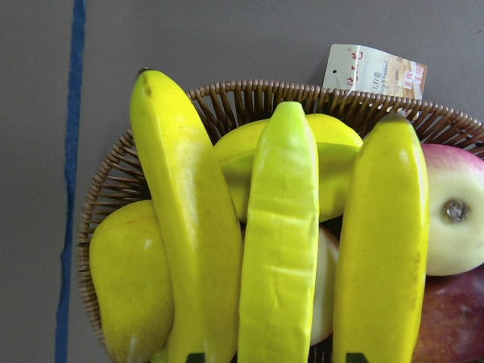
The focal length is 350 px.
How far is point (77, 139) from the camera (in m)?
0.263
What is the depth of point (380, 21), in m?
0.253
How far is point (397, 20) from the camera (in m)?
0.253
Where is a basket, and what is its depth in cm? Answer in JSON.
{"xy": [225, 105], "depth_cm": 22.3}
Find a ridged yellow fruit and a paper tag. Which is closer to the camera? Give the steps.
Ridged yellow fruit: at (383, 242), depth ≈ 15.9 cm
Paper tag: at (361, 68), depth ≈ 24.7 cm
Depths: 15.9 < 24.7
Closer: ridged yellow fruit
